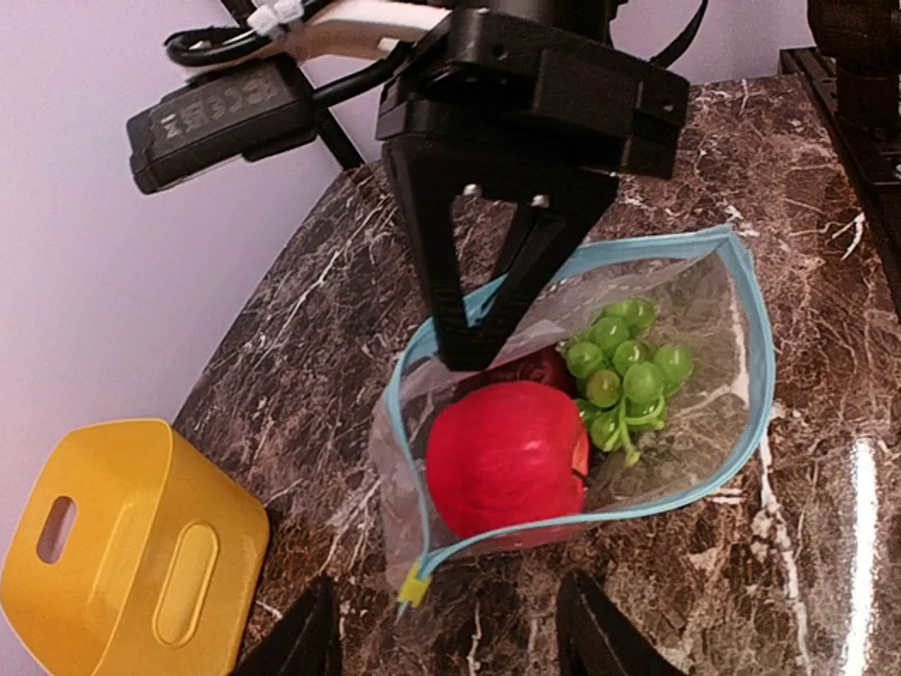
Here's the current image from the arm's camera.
Question: Would you say the yellow bin near [151, 545] is left or right of the gripper? Reply in plain English.
Answer: Relative to the gripper, the yellow bin near [151, 545] is on the left.

Question: To center the gripper on the red fruit near [508, 444], go left or right? Reply in plain English.
Answer: Measured against the claw, the red fruit near [508, 444] lies right.

Question: Quick check: fingertips to the red fruit near [508, 444], along the approach axis, how far? Give it in millimetres. Reply in plain English.
Answer: To be level with the red fruit near [508, 444], the gripper must still advance 83 mm.

Question: how far is the yellow bin near [151, 545] in front of gripper along the direction its pointing
Give it in millimetres. Reply in plain English.
Answer: To be level with the yellow bin near [151, 545], the gripper must still advance 99 mm.

